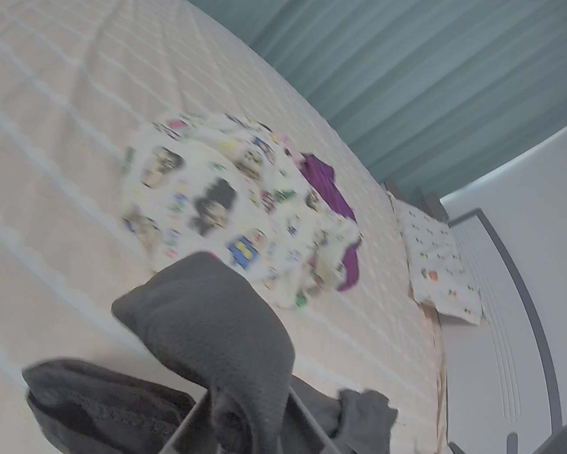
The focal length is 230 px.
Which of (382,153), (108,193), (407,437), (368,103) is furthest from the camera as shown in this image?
(382,153)

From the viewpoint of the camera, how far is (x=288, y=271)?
1.063 ft

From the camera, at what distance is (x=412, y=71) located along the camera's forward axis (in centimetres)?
114.7

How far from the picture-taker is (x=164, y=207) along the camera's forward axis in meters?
0.187

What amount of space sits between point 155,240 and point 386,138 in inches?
63.21

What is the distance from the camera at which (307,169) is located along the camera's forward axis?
42.5cm

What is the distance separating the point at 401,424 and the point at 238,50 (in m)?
1.352

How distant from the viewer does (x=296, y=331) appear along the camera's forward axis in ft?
0.992

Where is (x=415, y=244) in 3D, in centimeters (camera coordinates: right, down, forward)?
(58.8, 6.7, 95.5)

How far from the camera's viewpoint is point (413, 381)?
0.525 meters

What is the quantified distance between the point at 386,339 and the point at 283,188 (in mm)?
428

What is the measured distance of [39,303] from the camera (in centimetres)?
11.3

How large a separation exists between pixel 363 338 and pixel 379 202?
0.761 meters

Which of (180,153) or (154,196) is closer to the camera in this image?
(154,196)

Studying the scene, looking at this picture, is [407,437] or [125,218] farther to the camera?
[407,437]

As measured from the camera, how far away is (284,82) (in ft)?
3.247

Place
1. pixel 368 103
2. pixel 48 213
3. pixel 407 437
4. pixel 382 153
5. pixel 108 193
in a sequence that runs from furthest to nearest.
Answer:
1. pixel 382 153
2. pixel 368 103
3. pixel 407 437
4. pixel 108 193
5. pixel 48 213

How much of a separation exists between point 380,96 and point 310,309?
1435 millimetres

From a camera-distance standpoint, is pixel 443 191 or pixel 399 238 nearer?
pixel 399 238

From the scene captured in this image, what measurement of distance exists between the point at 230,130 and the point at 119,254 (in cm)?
21.2

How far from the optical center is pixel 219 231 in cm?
23.1

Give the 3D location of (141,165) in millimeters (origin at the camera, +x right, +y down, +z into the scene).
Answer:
(-142, -67, 204)

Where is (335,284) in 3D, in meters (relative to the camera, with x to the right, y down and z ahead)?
(0.073, 0.079, 0.313)
